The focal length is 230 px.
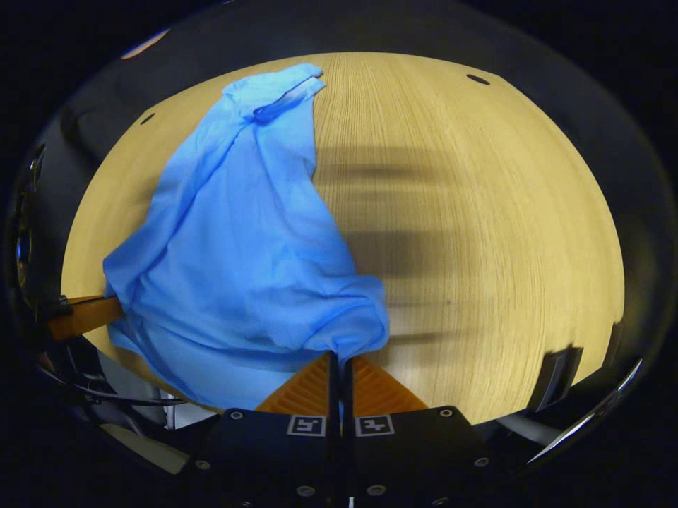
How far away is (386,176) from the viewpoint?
0.188 meters

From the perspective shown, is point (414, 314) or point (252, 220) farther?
point (252, 220)

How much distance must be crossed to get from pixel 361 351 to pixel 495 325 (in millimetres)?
111

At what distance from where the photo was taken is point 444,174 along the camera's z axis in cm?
18.3

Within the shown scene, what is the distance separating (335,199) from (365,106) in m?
0.163

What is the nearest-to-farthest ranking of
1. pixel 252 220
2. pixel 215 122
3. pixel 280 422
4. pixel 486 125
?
1. pixel 280 422
2. pixel 252 220
3. pixel 486 125
4. pixel 215 122

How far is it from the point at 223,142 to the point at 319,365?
269 mm

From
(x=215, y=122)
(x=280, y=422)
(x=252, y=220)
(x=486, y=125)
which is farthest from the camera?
(x=215, y=122)

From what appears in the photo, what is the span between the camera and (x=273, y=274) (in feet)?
0.536

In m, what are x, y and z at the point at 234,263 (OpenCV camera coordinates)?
(-0.085, 0.008, 0.170)

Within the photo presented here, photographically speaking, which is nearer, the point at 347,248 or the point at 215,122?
the point at 347,248

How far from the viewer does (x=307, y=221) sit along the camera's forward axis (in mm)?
177

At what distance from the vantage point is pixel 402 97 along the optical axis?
228mm

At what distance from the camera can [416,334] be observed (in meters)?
0.149

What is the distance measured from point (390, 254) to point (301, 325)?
8.8cm

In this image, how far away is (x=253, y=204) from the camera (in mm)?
182

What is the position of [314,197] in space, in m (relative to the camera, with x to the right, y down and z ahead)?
(-0.020, -0.054, 0.182)

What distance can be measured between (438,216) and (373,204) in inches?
2.18

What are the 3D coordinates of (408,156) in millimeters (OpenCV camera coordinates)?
(67, -106, 193)

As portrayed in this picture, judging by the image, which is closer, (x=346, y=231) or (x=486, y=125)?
(x=346, y=231)

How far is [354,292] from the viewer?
15.0 cm

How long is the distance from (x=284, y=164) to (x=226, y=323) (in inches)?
6.62

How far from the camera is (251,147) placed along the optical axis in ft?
0.666
